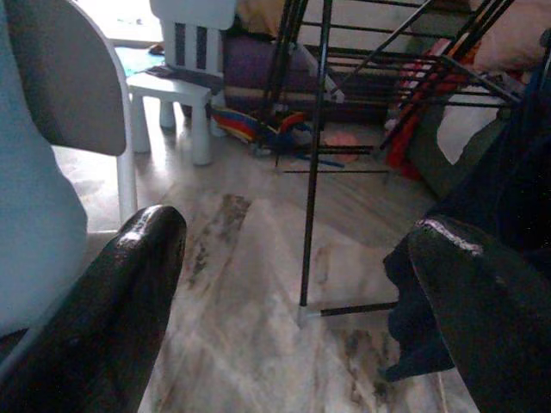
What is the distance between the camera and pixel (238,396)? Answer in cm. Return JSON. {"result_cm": 74.1}
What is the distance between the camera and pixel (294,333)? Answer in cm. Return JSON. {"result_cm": 86.5}
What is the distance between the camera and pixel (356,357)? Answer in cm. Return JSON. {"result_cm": 83.7}
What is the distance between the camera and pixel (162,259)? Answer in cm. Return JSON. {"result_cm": 8.0}
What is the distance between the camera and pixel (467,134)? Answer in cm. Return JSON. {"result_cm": 106.5}
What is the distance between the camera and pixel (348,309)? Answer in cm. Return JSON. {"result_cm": 88.8}
